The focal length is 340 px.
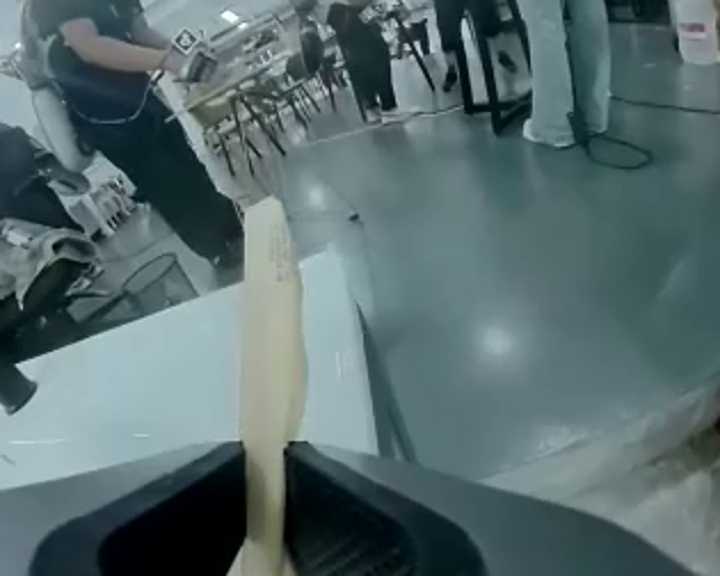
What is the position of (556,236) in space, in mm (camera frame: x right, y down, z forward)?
(579, -142, 990)

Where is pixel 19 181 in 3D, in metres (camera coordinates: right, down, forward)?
(-1.348, -0.433, 0.920)

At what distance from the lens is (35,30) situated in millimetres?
661

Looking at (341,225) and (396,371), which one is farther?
(341,225)

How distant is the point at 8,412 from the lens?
236 mm

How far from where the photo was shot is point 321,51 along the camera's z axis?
2.278 m

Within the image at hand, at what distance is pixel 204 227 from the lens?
1.383m

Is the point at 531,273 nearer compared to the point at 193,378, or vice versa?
the point at 193,378

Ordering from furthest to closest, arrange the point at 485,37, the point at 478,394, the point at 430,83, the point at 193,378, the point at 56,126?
the point at 430,83, the point at 485,37, the point at 56,126, the point at 478,394, the point at 193,378

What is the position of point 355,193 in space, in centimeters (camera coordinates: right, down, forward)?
(-1.3, -45.9, 165.6)

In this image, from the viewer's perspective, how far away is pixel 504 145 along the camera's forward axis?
5.047 feet

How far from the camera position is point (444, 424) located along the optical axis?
0.700 meters

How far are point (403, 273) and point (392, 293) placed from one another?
91mm

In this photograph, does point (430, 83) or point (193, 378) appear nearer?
point (193, 378)

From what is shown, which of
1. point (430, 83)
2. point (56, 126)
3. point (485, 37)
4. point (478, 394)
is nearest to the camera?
point (478, 394)

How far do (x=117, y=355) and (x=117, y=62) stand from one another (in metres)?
1.100

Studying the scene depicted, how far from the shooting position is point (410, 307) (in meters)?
0.974

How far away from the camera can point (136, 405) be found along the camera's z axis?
0.745 ft

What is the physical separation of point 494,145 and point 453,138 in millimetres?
291

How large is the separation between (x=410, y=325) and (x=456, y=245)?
339 millimetres

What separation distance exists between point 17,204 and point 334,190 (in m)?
1.503

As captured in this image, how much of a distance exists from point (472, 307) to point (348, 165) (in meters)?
1.384

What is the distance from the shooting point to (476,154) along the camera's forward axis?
1.559 meters
